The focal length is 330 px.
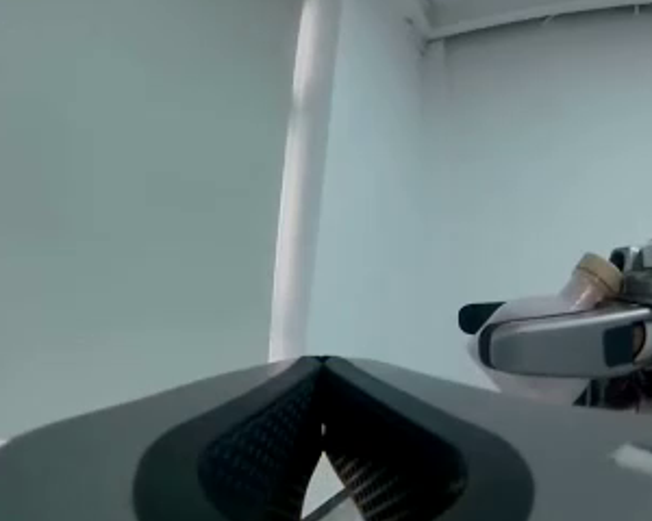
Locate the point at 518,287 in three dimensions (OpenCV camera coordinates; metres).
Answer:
(1.016, 0.173, 1.628)

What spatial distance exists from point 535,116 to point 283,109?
4.693 feet

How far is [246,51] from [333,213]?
2.198 ft

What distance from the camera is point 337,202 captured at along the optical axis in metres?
1.19

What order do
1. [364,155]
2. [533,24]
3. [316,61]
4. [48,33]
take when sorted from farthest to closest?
[533,24], [364,155], [316,61], [48,33]

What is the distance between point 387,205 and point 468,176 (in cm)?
62.4

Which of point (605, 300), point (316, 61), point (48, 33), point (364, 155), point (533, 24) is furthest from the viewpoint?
point (533, 24)

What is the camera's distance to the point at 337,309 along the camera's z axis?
1.25m

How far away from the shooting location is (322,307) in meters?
1.17

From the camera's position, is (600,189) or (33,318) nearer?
(33,318)

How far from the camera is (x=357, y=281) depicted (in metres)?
1.35

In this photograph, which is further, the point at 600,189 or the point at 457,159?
the point at 457,159

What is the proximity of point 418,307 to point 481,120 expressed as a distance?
116.9 cm

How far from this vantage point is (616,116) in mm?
1310

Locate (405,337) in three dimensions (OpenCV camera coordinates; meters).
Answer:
(0.431, 0.430, 1.797)

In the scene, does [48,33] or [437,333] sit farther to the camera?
[437,333]

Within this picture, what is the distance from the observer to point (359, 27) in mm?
1213

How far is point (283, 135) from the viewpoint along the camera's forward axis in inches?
46.26

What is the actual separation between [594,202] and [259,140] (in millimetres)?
1672

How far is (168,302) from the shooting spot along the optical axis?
89.5cm

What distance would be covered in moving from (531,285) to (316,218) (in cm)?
124.6

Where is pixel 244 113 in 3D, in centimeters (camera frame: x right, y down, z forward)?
(-28.1, -49.5, 102.0)

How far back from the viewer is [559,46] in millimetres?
1422
